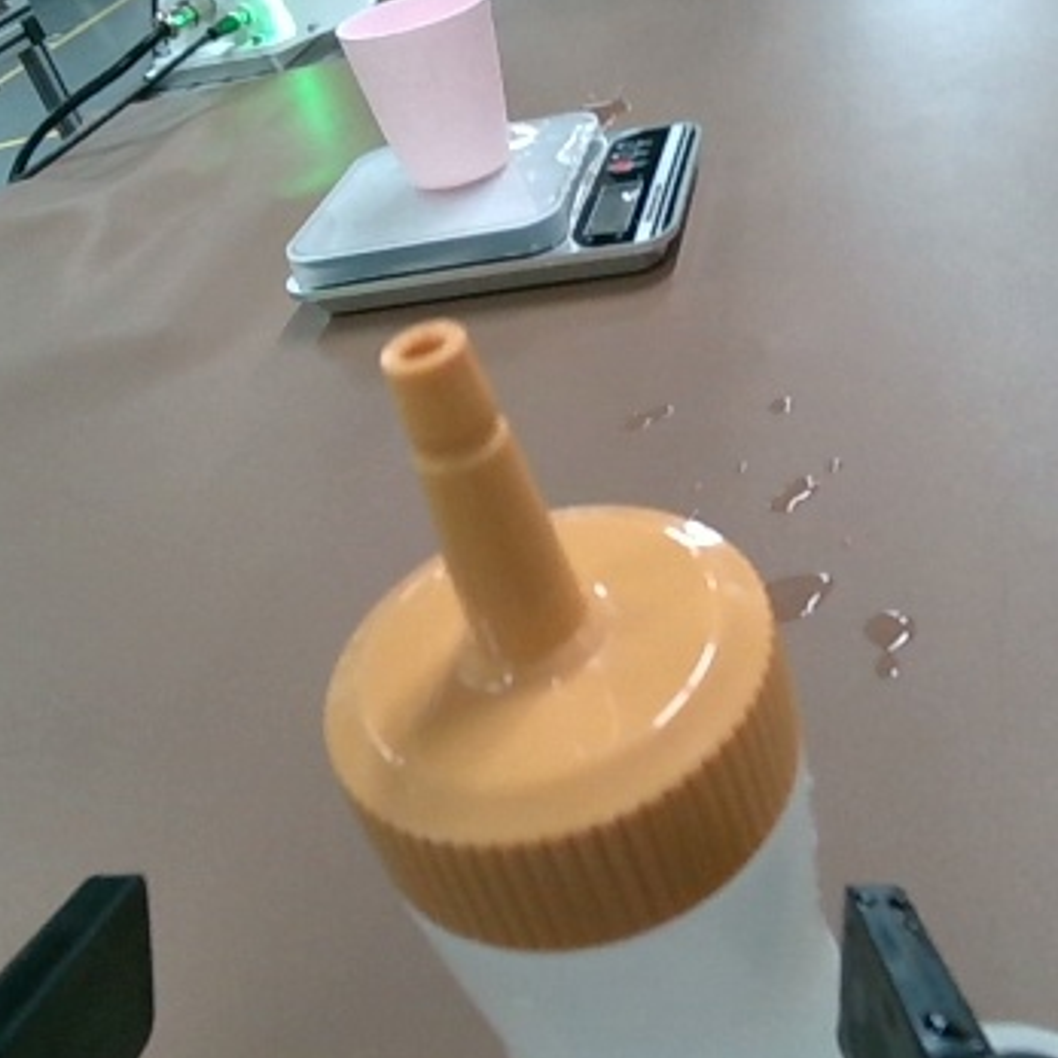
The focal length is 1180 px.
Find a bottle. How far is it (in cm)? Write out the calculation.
Location: (565, 718)
Endpoints: (353, 805), (795, 731)
Span in pixels = sqrt((795 - 353)**2 + (805 - 731)**2) = 448 px
Real span ~ 4.7 cm
Distance from the camera = focal length * real span / span in pixels = 1180 * 4.7 / 448 = 12.4 cm
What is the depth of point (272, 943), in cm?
30.4
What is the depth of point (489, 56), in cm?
57.2
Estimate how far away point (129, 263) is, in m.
0.739
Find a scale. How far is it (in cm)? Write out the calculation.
Location: (586, 199)
Endpoints: (296, 235), (694, 180)
Span in pixels = sqrt((694 - 296)**2 + (235 - 180)**2) = 402 px
Real span ~ 20.2 cm
Distance from the camera = focal length * real span / span in pixels = 1180 * 20.2 / 402 = 59.3 cm
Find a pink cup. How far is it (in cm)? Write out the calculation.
Location: (425, 59)
Endpoints: (372, 110), (499, 68)
Span in pixels = sqrt((499 - 372)**2 + (110 - 68)**2) = 134 px
Real span ~ 6.5 cm
Distance from the camera = focal length * real span / span in pixels = 1180 * 6.5 / 134 = 57.2 cm
